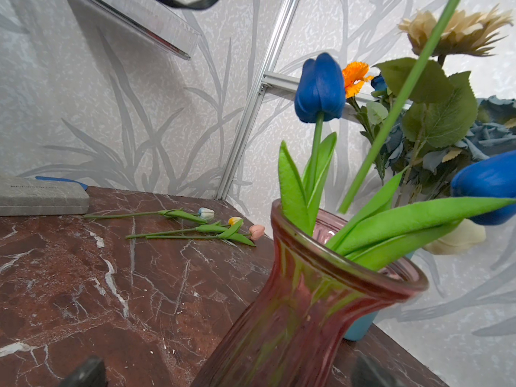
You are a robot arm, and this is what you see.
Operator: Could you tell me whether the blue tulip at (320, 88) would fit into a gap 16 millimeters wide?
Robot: Nope
